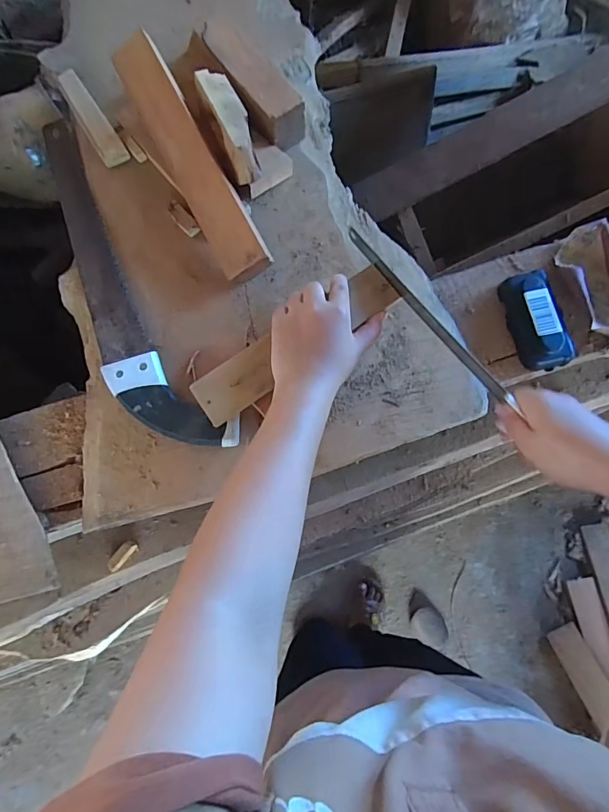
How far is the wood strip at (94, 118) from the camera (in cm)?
57.4
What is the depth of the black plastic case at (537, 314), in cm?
47.8
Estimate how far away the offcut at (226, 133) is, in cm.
50.2
